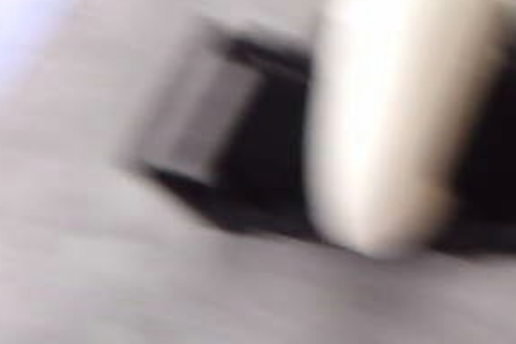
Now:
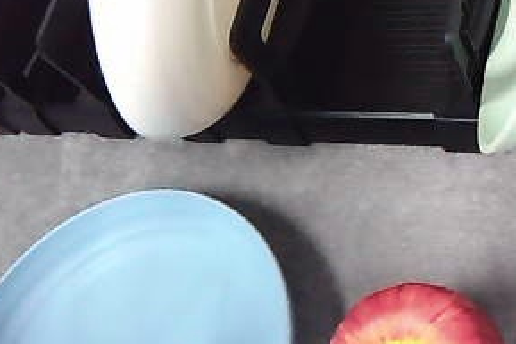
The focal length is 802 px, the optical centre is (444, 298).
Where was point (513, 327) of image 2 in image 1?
out of view
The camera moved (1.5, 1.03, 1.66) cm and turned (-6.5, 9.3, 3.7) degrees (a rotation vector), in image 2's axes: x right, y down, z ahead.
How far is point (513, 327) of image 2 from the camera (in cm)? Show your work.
In image 1: out of view, so can't triangulate
Depth by eye: about 34.6 cm
